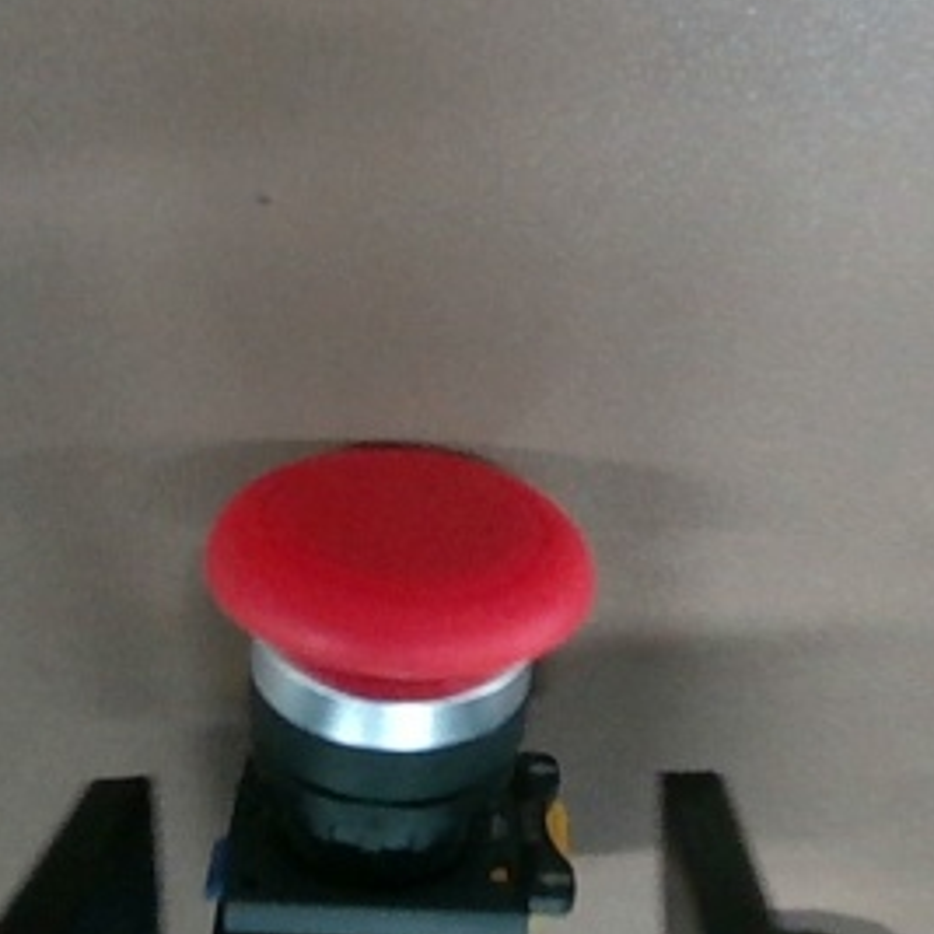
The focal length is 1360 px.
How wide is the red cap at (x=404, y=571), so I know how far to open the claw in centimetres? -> 3.8cm
